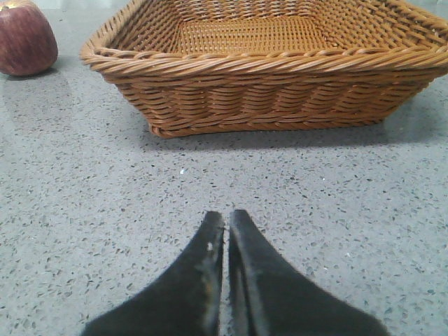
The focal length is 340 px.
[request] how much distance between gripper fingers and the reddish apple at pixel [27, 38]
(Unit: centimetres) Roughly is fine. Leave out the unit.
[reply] 31
